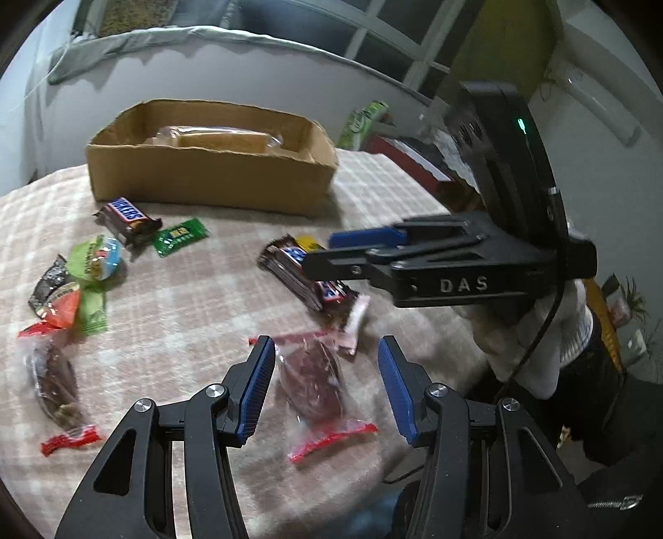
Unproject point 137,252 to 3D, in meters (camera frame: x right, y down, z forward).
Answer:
(-0.151, -0.019, 0.163)

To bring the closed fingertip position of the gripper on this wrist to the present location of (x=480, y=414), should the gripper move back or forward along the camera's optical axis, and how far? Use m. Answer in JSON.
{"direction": "back", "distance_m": 0.068}

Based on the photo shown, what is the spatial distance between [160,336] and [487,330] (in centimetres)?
21.0

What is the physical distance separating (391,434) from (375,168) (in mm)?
425

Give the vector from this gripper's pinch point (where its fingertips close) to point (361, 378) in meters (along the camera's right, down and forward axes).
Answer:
(0.024, 0.036, 0.034)

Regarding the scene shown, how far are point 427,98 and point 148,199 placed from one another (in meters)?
1.306

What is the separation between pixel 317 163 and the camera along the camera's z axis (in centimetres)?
21.1

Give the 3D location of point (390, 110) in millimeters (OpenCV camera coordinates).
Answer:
(281, -731, 933)

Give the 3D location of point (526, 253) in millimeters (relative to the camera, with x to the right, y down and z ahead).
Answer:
(89, -10, 88)

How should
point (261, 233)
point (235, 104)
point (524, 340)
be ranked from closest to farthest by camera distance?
point (524, 340) → point (261, 233) → point (235, 104)

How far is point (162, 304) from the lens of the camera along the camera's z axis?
0.482ft

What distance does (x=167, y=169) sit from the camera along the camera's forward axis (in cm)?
17.5

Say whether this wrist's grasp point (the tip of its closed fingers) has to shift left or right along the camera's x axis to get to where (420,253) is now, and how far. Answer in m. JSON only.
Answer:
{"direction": "right", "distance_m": 0.045}

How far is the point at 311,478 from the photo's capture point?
11.0 centimetres

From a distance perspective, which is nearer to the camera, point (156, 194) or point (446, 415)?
point (446, 415)

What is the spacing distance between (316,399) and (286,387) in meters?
0.018

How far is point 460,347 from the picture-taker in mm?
216

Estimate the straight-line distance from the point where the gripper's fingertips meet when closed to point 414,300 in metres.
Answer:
0.052

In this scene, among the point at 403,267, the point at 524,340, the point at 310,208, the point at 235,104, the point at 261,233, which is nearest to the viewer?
the point at 403,267

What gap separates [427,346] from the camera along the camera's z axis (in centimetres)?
20.3

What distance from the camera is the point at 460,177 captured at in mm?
1099

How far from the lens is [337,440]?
0.129 metres

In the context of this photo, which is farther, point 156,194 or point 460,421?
point 156,194

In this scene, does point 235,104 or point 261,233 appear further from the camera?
point 235,104

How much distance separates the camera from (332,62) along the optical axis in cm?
63.2

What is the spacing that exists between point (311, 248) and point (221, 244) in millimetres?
80

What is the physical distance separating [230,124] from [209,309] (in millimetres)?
278
